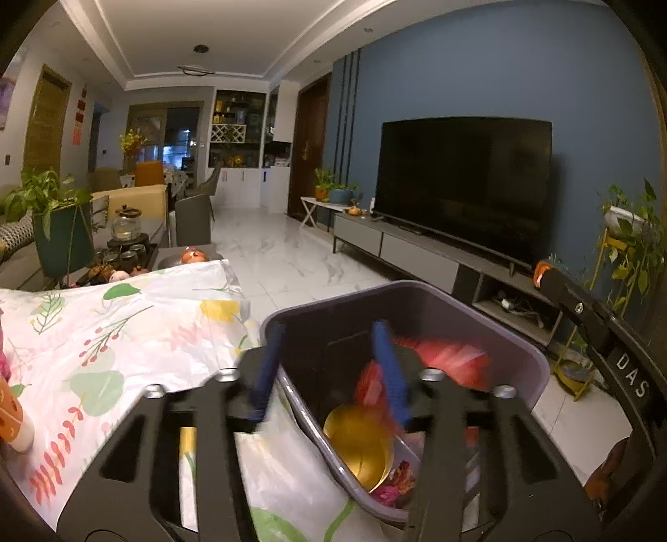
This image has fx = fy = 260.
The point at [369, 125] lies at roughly 2.29 m from the camera.
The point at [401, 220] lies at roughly 1.92 m from the camera.
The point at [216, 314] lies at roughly 0.27 m from the camera.
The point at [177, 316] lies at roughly 0.25 m from the camera.
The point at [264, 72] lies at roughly 3.37 m from the camera.
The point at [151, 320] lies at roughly 0.24 m from the camera.
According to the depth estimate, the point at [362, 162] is 2.48 m from the camera.
